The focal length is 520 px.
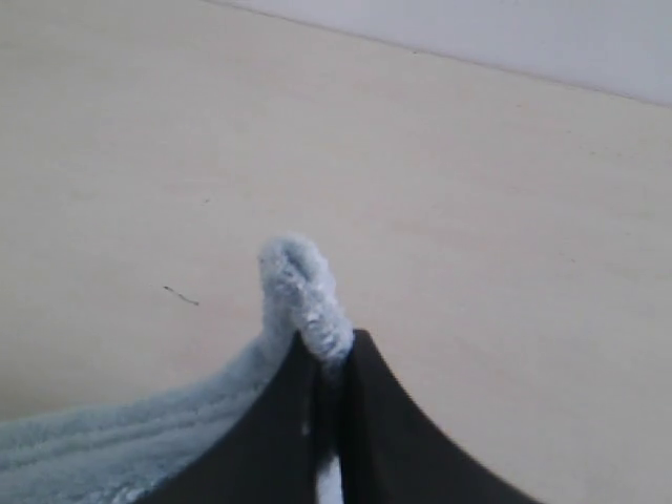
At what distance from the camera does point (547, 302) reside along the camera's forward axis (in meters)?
0.314

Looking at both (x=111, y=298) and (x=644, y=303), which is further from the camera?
(x=644, y=303)

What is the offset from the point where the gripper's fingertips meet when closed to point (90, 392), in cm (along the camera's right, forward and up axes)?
(-11.8, 13.5, -4.7)

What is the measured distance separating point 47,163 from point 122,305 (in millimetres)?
108

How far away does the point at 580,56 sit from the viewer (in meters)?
0.384

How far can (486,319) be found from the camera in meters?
0.303

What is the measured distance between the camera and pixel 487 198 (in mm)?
348

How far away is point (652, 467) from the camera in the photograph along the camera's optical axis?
0.273 m

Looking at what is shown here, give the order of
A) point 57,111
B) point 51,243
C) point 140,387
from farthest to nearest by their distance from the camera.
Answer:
point 57,111 > point 51,243 > point 140,387

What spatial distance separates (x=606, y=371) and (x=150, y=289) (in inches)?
10.24

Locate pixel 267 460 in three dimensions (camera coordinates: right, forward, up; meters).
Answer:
(-0.009, 0.068, -0.030)

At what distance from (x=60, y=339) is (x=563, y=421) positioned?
26.6cm

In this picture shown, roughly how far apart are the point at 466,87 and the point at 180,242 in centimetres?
24.4

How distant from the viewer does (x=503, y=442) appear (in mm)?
269

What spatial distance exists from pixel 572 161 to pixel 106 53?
0.341 meters

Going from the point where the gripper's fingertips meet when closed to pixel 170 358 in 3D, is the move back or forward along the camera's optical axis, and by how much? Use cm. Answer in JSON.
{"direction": "forward", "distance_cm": 14.8}

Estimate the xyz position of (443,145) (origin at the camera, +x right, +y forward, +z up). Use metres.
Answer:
(0.077, 0.367, 0.060)

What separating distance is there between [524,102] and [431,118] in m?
0.080

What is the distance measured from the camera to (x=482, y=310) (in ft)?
1.003

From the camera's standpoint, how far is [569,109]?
40.2cm

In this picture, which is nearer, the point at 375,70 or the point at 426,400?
the point at 426,400

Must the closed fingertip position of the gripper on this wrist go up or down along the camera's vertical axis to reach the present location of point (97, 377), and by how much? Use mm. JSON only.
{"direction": "down", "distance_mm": 41}

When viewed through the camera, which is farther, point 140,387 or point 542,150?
point 542,150

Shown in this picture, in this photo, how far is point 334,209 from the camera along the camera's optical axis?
1.074ft

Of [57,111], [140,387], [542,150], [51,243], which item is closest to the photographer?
[140,387]

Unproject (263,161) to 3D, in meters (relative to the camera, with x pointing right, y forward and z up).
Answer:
(-0.047, 0.339, 0.045)

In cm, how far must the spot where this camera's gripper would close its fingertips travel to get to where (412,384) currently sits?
17.1
